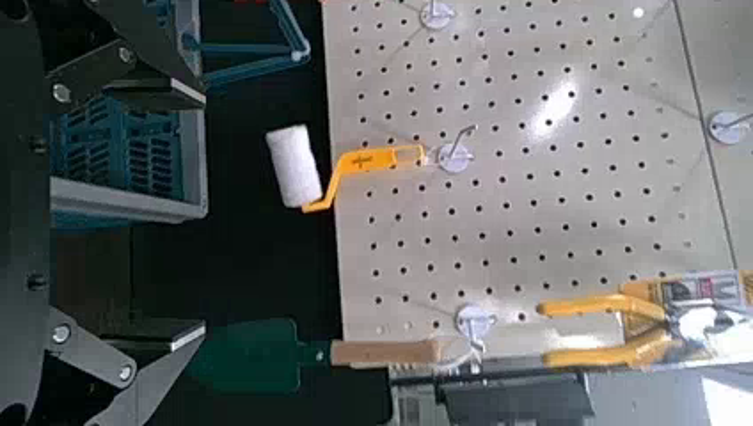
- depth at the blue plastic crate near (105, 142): 0.37 meters
